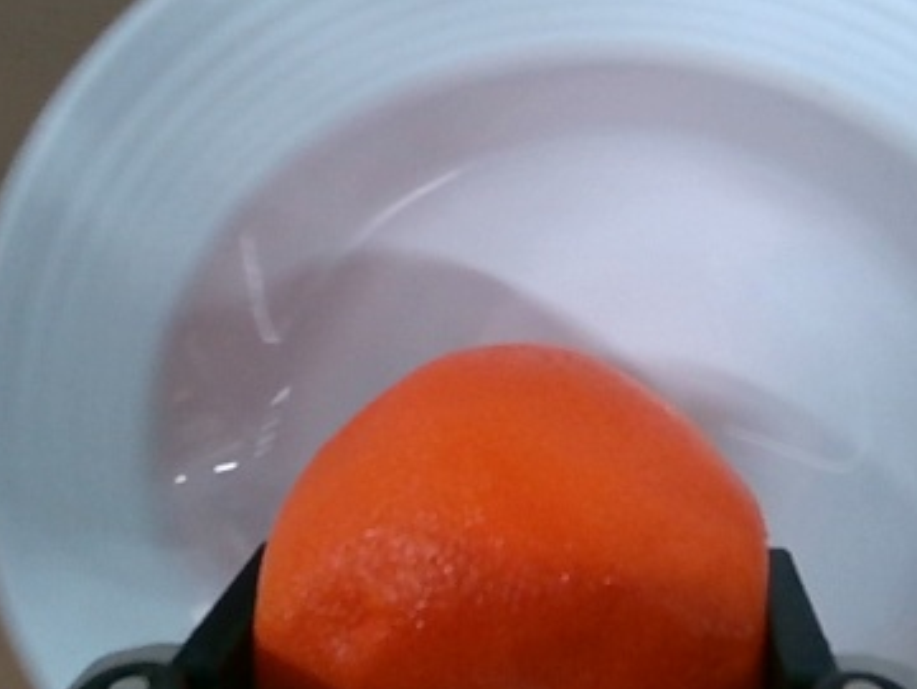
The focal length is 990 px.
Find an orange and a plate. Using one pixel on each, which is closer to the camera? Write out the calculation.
Orange: at (509, 621), depth ≈ 11.6 cm
Plate: at (727, 113), depth ≈ 15.9 cm
Compare the depths: 11.6 < 15.9
Answer: orange
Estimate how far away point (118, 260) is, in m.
0.16
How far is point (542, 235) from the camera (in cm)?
16.8
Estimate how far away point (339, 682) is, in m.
0.12
